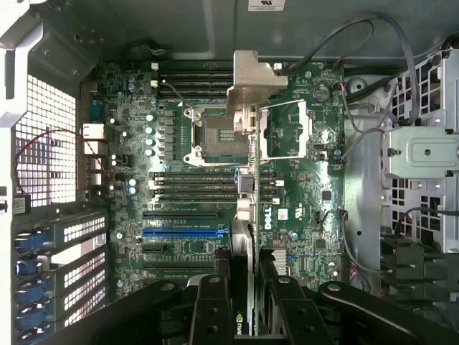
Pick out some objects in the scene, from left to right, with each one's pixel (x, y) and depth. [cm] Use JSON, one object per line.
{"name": "black RAM slot", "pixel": [146, 215], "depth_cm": 33.4}
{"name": "black RAM slot", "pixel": [146, 265], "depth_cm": 33.3}
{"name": "black RAM slot", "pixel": [147, 248], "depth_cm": 33.2}
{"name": "black RAM slot", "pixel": [163, 182], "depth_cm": 33.5}
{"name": "black RAM slot", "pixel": [163, 73], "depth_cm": 33.7}
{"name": "green motherboard", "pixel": [176, 162], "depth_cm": 34.1}
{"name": "black RAM slot", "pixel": [179, 81], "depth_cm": 34.0}
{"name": "black RAM slot", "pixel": [187, 88], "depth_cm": 34.0}
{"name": "blue PCIe slot", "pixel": [219, 232], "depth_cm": 33.2}
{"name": "black RAM slot", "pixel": [233, 191], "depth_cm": 33.8}
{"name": "black cable", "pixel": [356, 96], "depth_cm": 35.3}
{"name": "black cable", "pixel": [379, 70], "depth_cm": 35.5}
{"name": "black cable", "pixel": [396, 228], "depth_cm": 31.4}

